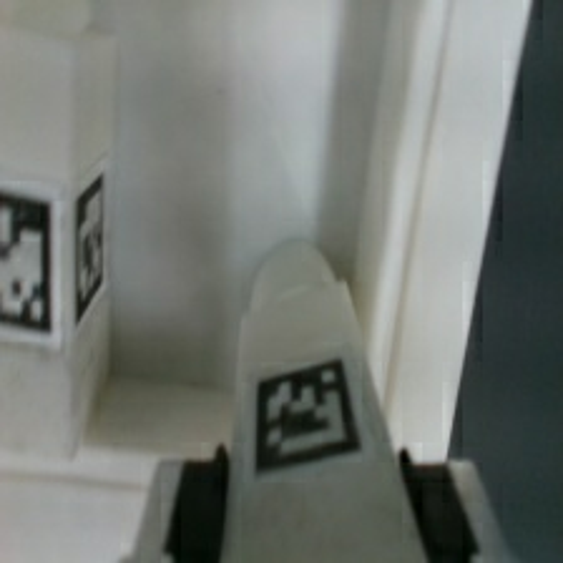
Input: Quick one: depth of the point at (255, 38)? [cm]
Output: 12.7 cm
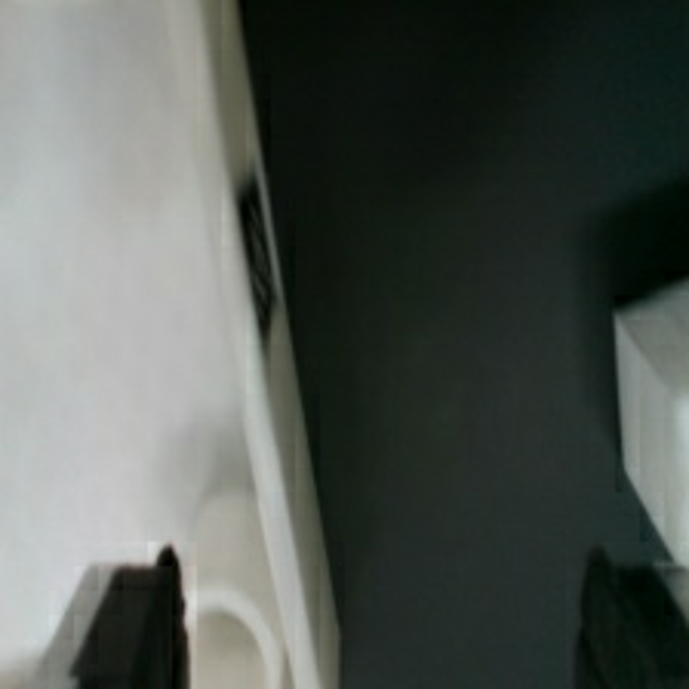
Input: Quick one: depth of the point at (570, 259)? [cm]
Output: 13.1 cm
